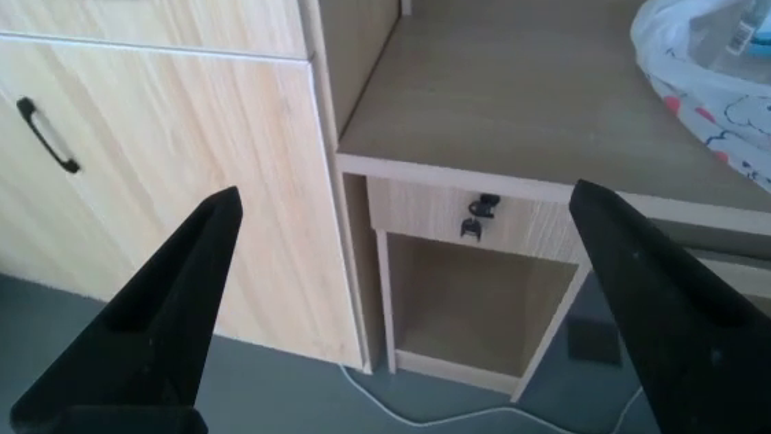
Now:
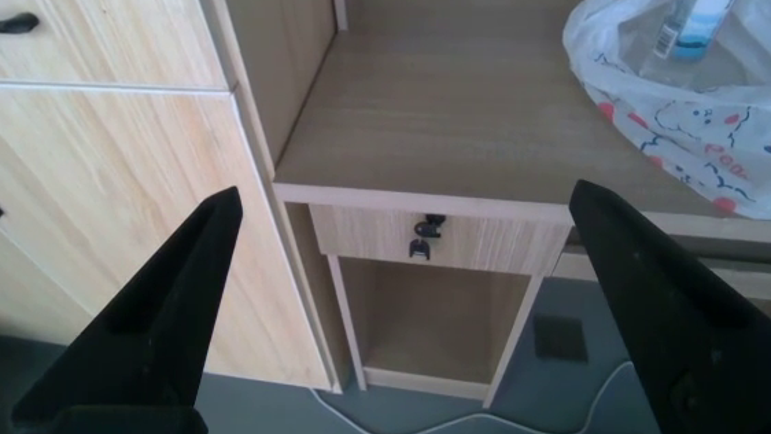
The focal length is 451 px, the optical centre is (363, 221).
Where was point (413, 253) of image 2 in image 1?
[464, 233]
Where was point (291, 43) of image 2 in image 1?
[362, 21]
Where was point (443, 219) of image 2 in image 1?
[498, 199]
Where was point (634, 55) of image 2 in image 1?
[704, 52]
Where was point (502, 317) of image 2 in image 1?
[540, 311]
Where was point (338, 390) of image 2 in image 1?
[368, 370]
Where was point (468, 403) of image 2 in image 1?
[496, 395]
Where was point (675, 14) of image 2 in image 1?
[754, 10]
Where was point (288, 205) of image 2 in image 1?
[346, 176]
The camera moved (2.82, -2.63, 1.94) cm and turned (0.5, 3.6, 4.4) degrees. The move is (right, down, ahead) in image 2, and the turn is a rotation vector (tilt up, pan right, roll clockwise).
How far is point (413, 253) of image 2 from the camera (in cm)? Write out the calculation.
Same point in image 1: (464, 233)
Lens distortion: small
With the camera's turn undone = (464, 233) rotated by (-0.5, -3.6, -4.4) degrees = (435, 230)
Shift in y = 230 - 253 = -23 px
Pixels from centre = 230 - 221 = 9 px
Depth = (focal length · move down - pixels from centre · move ahead) / shift = (451 · (-2.63) - 9 · 1.94) / (-23) = (-1186.13 - 17.46) / (-23) = -1203.59 / (-23) = 52.3 cm
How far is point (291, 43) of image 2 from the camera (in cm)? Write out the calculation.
Same point in image 1: (362, 21)
Lens distortion: small
With the camera's turn undone = (362, 21) rotated by (-0.5, -3.6, -4.4) degrees = (319, 27)
Shift in x = 319 - 291 = 28 px
Pixels from centre = 319 - 363 = -44 px
Depth = (focal length · move right - pixels from centre · move ahead) / shift = (451 · 2.82 - (-44) · 1.94) / 28 = (1271.82 - (-85.36)) / 28 = 1357.18 / 28 = 48.5 cm
